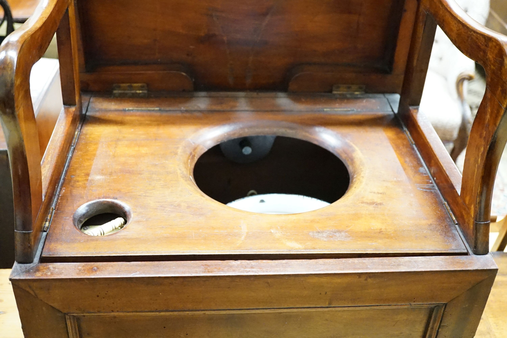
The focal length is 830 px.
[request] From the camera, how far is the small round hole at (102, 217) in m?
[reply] 1.042 metres
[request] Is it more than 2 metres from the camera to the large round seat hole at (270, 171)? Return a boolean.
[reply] false
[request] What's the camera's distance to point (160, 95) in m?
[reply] 1.205 metres
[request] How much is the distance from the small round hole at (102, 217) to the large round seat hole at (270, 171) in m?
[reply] 0.325 metres
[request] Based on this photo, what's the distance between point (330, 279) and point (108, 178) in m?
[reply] 0.312 metres
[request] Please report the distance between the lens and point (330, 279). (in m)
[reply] 0.948 metres
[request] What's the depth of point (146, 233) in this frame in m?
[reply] 0.976 metres
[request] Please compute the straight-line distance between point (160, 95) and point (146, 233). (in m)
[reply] 0.294 metres
